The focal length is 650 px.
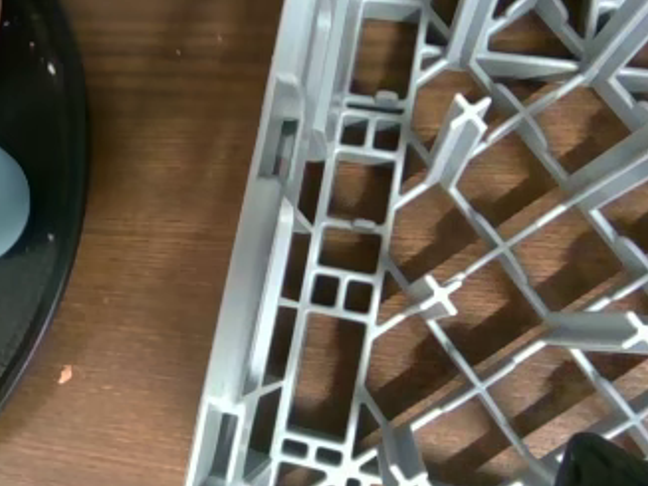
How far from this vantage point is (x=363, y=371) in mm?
262

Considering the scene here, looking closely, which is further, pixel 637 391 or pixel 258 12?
pixel 258 12

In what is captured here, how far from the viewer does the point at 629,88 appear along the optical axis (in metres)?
0.275

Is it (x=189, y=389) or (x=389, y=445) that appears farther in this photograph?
(x=189, y=389)

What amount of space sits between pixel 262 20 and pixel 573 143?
0.146 m

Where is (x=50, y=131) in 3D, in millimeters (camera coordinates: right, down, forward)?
(-132, -53, 294)

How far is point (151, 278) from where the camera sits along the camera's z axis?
28.6cm

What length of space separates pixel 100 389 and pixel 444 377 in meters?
0.150

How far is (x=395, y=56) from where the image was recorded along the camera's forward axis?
0.946 feet

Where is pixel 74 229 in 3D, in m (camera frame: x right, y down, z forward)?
(-0.111, -0.006, 0.273)

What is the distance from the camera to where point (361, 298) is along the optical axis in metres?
0.267

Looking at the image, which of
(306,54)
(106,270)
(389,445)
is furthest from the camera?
(106,270)

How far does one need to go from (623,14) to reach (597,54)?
0.027 metres

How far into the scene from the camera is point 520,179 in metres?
0.280

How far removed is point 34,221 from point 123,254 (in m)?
0.047

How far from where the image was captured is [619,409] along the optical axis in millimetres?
244

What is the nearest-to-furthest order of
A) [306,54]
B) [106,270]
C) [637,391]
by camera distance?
1. [306,54]
2. [637,391]
3. [106,270]

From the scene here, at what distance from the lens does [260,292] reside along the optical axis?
0.626ft

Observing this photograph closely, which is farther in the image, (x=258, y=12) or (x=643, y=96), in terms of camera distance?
(x=258, y=12)

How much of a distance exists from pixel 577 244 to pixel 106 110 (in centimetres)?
21.7

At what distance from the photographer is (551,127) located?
281 millimetres

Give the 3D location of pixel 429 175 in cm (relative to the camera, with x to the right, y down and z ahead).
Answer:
(3.9, -2.6, 25.5)

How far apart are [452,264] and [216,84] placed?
133 mm
